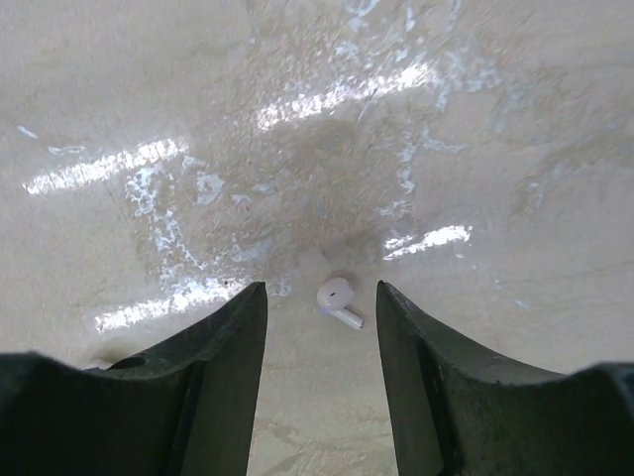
distance from camera to the spot at pixel 130,286: 20.1cm.
distance from camera to the spot at pixel 52,98: 17.7cm.
distance from camera to the spot at pixel 582,178: 18.5cm.
